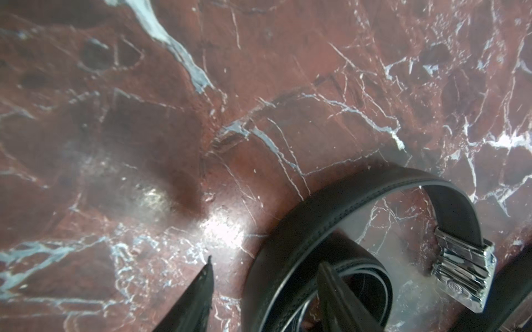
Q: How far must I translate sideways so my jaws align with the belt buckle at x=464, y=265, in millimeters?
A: Looks like 214 mm right.
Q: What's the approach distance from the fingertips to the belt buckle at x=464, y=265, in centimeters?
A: 7.0 cm in the pointing direction.
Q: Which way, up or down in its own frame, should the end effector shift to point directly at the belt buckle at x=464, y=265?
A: Shift down.
